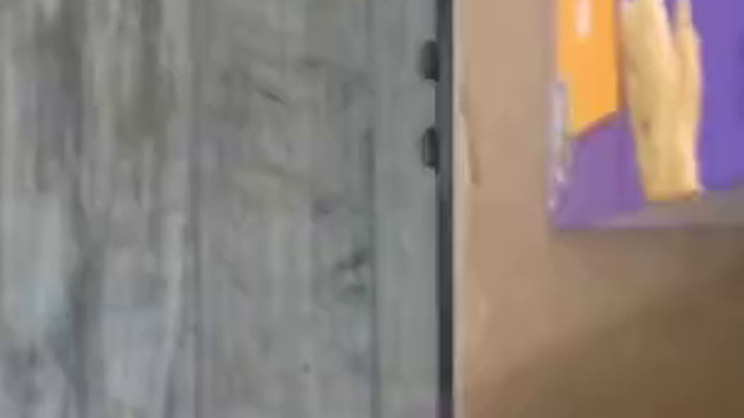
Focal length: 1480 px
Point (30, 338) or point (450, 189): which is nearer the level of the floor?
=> Point (30, 338)
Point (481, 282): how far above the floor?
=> 0.068 m
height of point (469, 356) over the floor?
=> 0.068 m
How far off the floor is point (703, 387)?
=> 0.070 m
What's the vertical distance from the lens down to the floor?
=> 0.397 m
